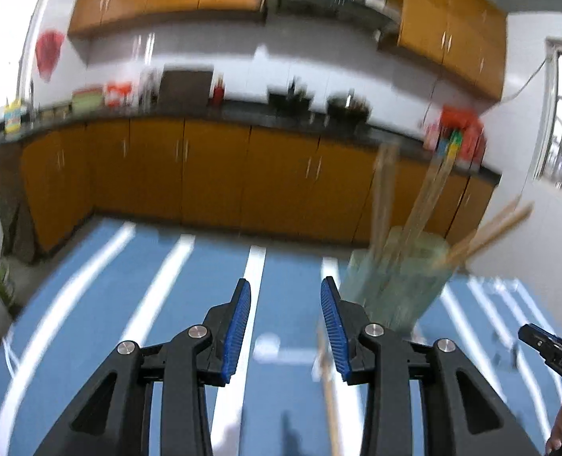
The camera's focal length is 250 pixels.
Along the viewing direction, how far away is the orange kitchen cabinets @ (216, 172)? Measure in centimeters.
136.6 centimeters
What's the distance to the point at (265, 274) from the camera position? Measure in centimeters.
40.4 centimeters
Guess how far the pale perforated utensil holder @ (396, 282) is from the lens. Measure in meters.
0.248 meters
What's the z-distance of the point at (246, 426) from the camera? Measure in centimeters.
18.8 centimeters
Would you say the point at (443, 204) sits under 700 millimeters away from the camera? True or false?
false
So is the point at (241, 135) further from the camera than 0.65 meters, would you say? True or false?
true
